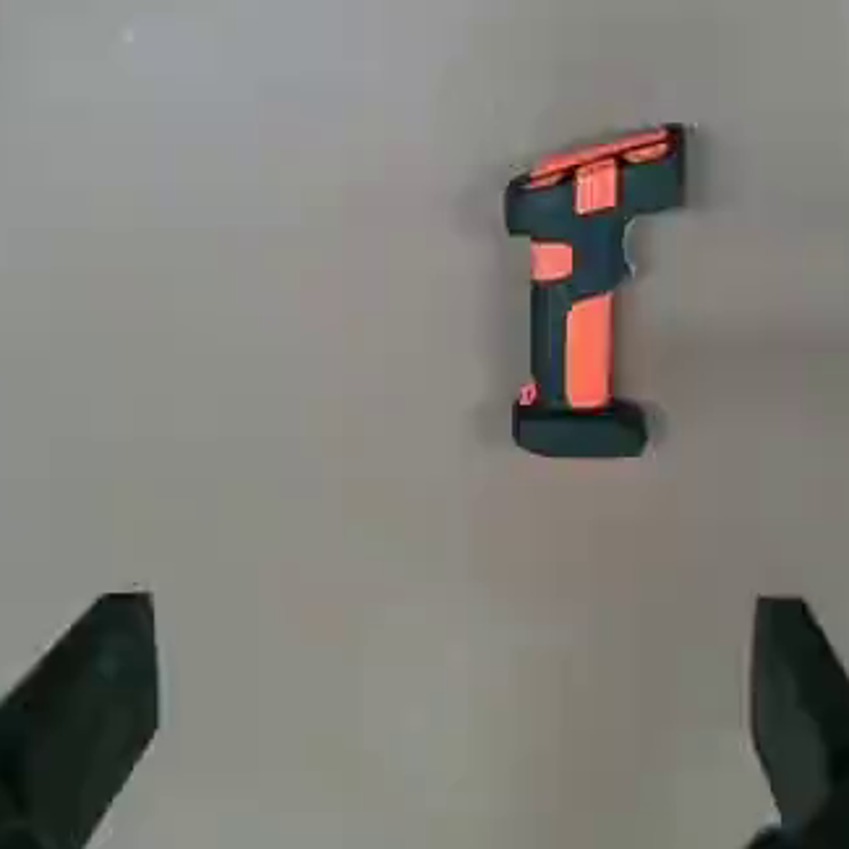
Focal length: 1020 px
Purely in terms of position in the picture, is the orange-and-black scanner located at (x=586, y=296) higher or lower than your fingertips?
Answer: higher
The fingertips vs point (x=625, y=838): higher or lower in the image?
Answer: higher
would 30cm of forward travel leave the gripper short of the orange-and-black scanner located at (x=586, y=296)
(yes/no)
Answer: yes
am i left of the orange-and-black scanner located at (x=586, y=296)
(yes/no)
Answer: yes
